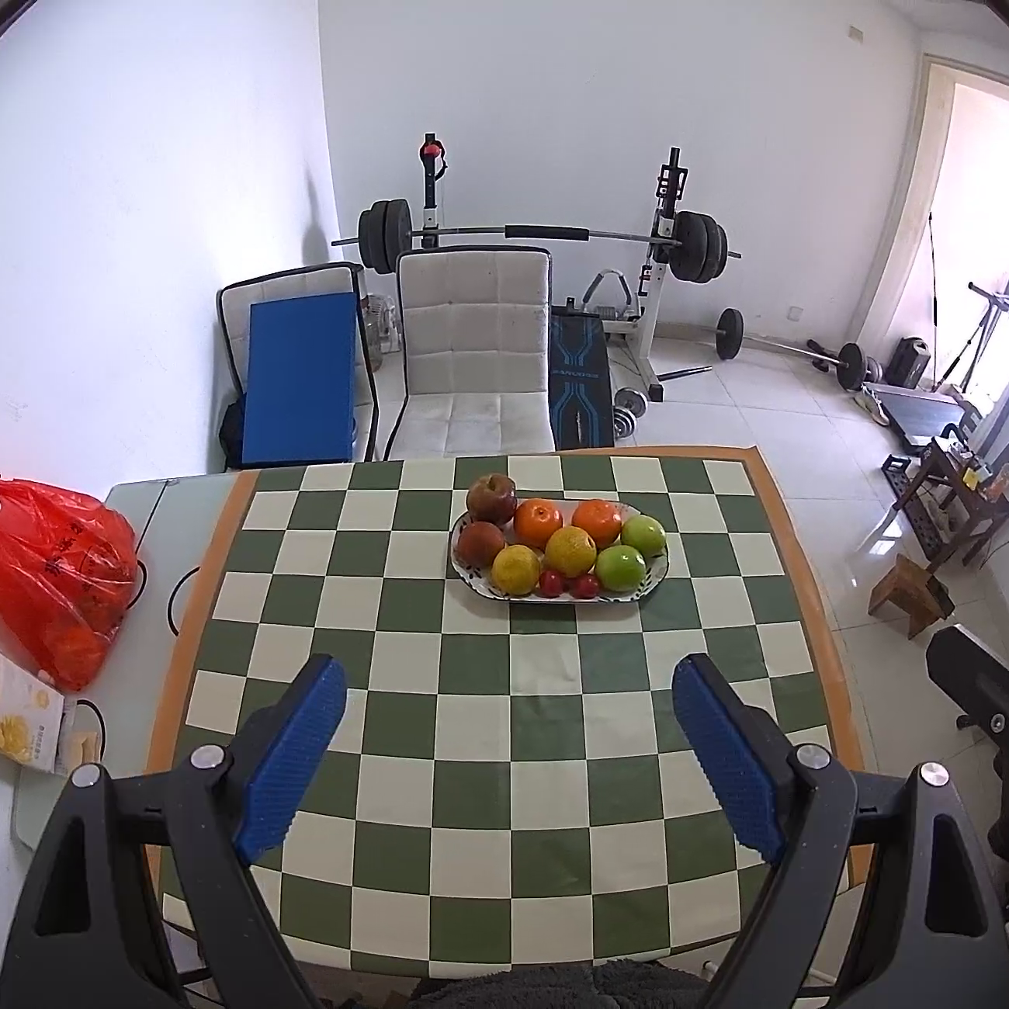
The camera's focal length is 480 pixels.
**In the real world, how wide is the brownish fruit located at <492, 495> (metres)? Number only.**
0.062

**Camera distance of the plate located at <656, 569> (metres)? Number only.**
0.586

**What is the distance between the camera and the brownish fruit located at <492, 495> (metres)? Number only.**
0.584

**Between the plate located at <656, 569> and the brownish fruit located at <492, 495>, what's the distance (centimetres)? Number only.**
22.8

